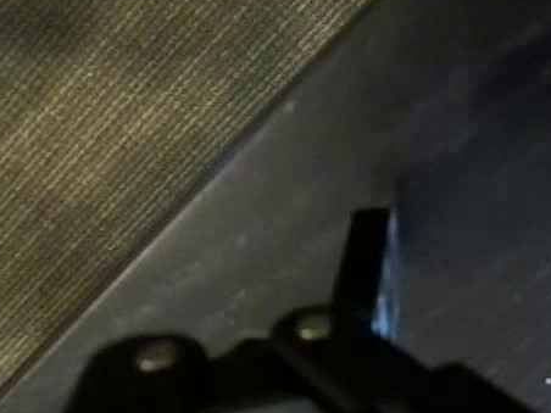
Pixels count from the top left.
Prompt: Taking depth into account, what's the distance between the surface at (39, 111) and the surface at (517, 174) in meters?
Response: 0.819 meters.

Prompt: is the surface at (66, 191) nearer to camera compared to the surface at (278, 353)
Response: No.

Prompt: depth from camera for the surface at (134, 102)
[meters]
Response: 0.899 meters.

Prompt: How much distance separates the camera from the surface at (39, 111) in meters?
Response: 0.927 meters.

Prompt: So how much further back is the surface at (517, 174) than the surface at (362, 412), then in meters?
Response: 0.059 meters.

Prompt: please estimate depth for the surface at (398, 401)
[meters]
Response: 0.094 meters.

